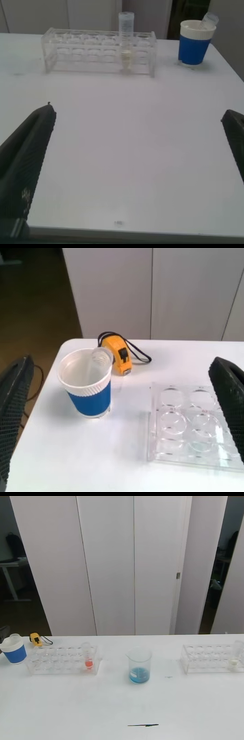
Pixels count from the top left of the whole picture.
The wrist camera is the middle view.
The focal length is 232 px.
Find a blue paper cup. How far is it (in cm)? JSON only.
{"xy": [86, 383], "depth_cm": 31.5}
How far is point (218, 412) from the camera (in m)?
0.28
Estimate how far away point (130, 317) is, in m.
1.23
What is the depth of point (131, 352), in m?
0.43
